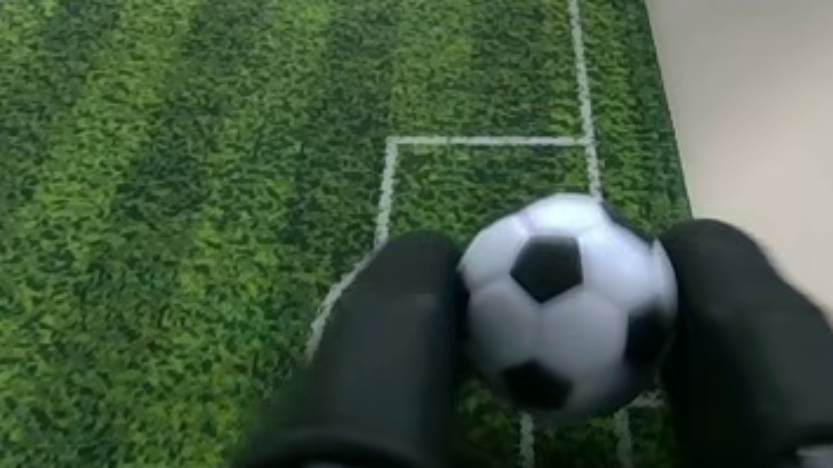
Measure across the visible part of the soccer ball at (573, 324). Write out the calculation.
True size ≈ 2.2 cm
Edges: (556, 196), (585, 415)
Apparent size = √((585 - 556)² + (415 - 196)²) = 221 px
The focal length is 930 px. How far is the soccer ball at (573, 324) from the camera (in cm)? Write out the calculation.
Distance = focal length · true size / apparent size = 930 · 2.2 / 221 = 9.3 cm
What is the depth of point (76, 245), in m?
0.131
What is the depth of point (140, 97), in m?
0.158
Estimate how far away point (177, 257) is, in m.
0.129
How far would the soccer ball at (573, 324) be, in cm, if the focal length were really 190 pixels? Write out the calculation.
Distance = focal length · true size / apparent size = 190 · 2.2 / 221 = 1.9 cm
